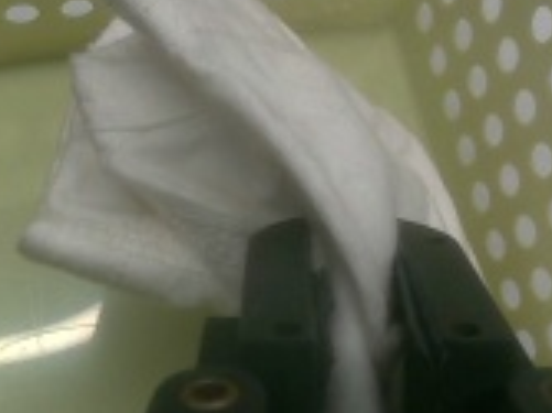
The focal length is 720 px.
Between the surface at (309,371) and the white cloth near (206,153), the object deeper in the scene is the white cloth near (206,153).
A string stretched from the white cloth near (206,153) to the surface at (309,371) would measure five centimetres.
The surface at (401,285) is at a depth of nine centimetres.
